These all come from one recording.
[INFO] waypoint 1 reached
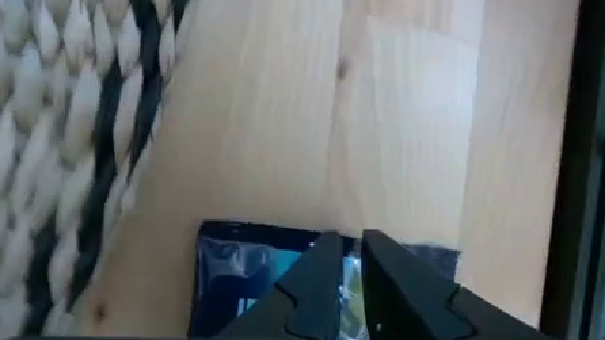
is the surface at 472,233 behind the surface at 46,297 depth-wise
Yes.
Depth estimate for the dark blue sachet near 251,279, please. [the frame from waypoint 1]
Around 9.8 cm.
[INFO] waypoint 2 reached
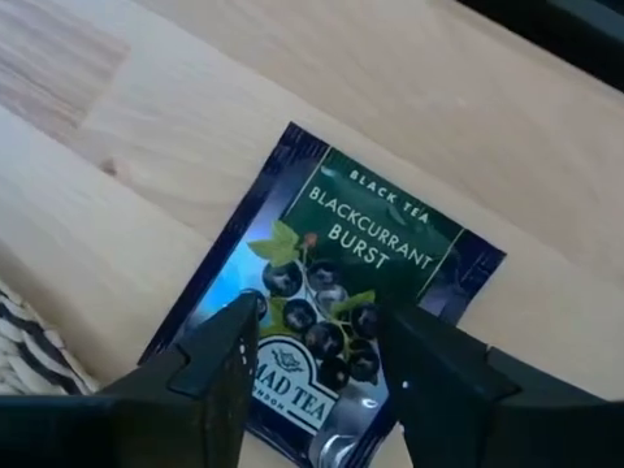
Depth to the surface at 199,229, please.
Around 10.8 cm.
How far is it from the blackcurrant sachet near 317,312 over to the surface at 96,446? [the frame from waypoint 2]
Around 7.5 cm.
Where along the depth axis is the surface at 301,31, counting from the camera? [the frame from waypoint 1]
Around 10.2 cm.
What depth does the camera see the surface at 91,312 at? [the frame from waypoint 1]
Around 8.7 cm.
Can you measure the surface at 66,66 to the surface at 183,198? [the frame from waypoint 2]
Around 5.0 cm.
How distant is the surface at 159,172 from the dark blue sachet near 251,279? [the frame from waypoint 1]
Around 3.1 cm.
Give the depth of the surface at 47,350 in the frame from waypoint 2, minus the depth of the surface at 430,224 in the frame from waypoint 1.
-2.3 cm.
